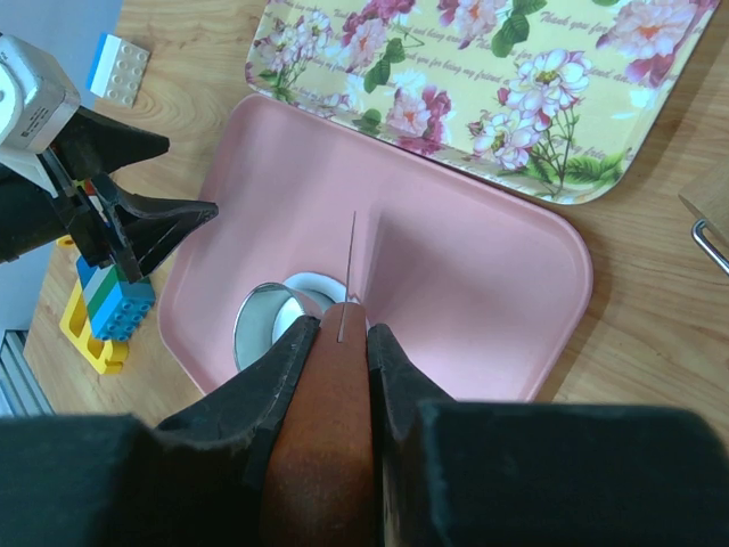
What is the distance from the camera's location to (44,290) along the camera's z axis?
0.630 meters

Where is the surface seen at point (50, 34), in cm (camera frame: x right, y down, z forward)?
(-38.9, -29.6, 59.7)

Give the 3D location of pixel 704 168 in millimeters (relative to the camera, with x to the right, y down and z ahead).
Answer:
(140, -43, 199)

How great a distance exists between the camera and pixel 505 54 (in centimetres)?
25.7

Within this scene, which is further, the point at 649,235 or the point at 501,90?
the point at 501,90

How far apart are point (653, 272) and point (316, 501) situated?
0.187 metres

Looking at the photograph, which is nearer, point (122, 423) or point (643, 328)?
point (122, 423)

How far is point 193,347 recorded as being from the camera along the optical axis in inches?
15.90

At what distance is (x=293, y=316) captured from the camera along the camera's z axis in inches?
12.88

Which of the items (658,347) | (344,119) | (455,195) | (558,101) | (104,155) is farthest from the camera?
(104,155)

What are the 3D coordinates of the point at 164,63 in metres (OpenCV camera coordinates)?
(-0.205, -0.216, 0.497)

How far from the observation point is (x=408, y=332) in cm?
27.7

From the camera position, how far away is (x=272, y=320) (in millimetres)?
336

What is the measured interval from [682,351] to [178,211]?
309 millimetres

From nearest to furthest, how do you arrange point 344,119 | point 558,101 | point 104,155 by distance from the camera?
point 558,101, point 344,119, point 104,155

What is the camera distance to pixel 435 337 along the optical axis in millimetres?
265

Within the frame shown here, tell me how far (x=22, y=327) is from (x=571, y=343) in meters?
0.772

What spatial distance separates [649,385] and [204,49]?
44.7 centimetres

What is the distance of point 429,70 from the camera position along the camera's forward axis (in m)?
0.286

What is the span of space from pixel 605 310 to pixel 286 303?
198mm

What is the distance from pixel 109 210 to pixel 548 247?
0.831ft

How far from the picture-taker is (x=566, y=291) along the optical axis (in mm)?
225

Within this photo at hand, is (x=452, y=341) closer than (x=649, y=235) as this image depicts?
No
